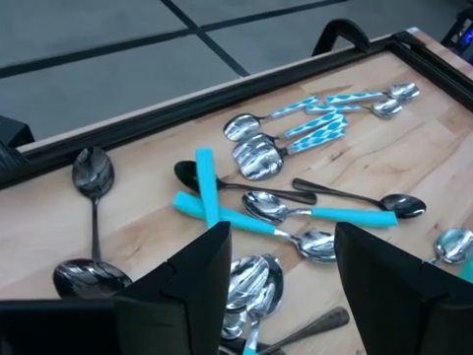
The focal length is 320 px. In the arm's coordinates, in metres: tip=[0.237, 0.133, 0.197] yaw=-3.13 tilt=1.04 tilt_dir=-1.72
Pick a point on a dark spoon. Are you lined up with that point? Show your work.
Dark spoon: pixel (184, 167)
Spot straight below the gripper: (204, 351)
Error right in the image ~ -0.041 m
Error up in the image ~ 0.171 m
Image right, in the arm's axes = (cos(yaw), sin(yaw)) = (cos(-3.13), sin(-3.13)) = (-1.000, -0.012)
Image up, in the arm's axes = (-sin(yaw), cos(yaw)) = (0.012, -1.000)
Move = error right * image right + error up * image up = -0.041 * (-1.000, -0.012) + 0.171 * (0.012, -1.000) = (0.043, -0.171) m
Goal = tip + move = (0.237, 0.133) + (0.043, -0.171) = (0.280, -0.038) m
Length of the move = sqrt(0.043**2 + (-0.171)**2) = 0.176 m
Lined up (within 0.02 m)? 0.176 >= 0.02, so no
